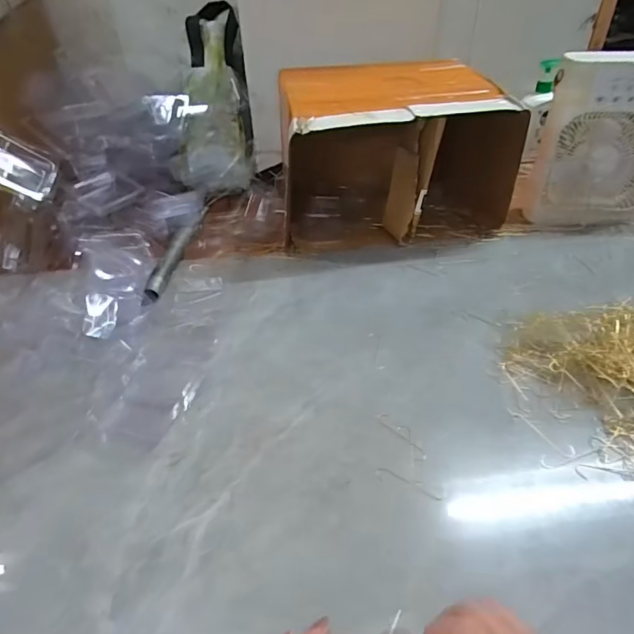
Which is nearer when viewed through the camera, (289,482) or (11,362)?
(289,482)

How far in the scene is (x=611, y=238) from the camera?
0.769m

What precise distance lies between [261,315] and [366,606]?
0.353 m

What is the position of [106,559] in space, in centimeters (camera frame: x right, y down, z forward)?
(-17.2, 19.9, 38.0)

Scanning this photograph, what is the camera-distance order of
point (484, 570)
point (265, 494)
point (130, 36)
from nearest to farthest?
1. point (484, 570)
2. point (265, 494)
3. point (130, 36)

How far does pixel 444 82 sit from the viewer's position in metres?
0.733

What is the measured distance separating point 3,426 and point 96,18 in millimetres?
781

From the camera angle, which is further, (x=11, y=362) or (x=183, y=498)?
(x=11, y=362)

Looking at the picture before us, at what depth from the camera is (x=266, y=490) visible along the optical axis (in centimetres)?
41.7

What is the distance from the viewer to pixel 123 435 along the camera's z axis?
1.546ft

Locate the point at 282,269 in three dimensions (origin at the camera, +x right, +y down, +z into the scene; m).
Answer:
(-0.050, -0.069, 0.674)

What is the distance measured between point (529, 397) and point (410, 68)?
565 mm

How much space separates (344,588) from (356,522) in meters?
0.052

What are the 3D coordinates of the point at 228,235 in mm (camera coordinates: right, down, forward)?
(-151, -139, 793)

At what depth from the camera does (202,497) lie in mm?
419

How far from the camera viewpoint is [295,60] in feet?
2.814

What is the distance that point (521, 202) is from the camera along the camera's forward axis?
87.0 centimetres

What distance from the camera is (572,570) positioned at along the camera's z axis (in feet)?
1.183

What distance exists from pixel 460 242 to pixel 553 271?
14.6 centimetres

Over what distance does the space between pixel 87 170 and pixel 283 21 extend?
42.7cm

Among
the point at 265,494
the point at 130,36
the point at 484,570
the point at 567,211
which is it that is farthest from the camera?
the point at 130,36

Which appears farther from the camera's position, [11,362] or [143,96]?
[143,96]

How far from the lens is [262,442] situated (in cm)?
45.8
